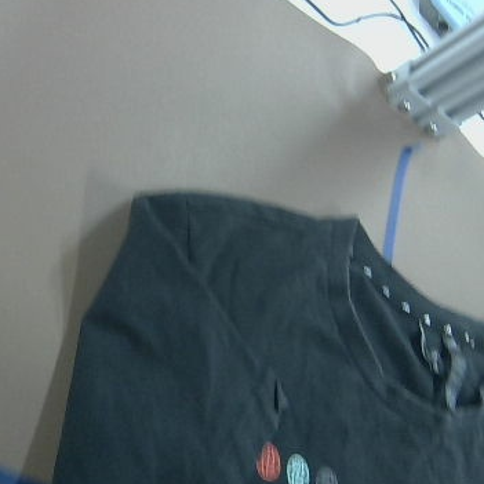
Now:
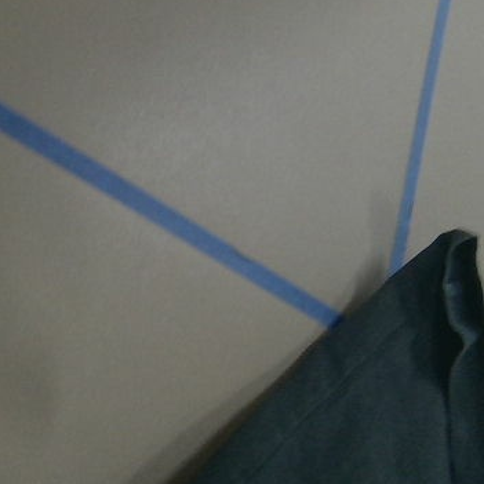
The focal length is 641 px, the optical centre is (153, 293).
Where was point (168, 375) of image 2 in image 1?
out of view
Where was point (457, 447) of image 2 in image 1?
out of view
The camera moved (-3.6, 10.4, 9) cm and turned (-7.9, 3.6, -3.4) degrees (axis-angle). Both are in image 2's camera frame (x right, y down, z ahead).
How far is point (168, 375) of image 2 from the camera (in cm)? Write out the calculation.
Match in image 1: out of view, so can't triangulate
Estimated depth ≈ 24.5 cm
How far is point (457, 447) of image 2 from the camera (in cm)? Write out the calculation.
Match in image 1: out of view, so can't triangulate
Estimated depth ≈ 33.0 cm
